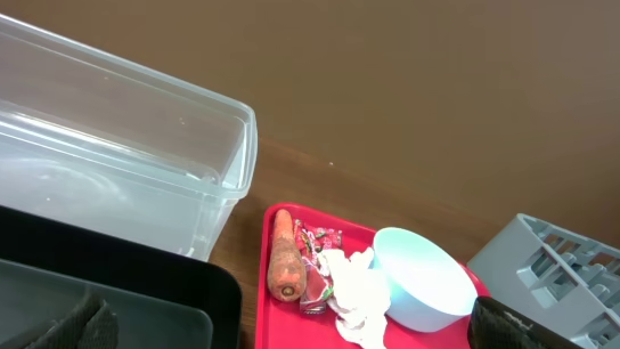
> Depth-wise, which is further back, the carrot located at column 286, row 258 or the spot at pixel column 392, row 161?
spot at pixel column 392, row 161
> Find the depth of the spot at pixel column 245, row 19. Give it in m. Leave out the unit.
0.527
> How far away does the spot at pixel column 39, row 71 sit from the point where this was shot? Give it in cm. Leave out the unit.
36.9
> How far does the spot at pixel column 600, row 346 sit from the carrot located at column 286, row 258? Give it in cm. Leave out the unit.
31.3
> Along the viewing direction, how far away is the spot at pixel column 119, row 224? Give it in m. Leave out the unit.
0.269
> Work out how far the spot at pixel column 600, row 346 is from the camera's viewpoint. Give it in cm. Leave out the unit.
35.8
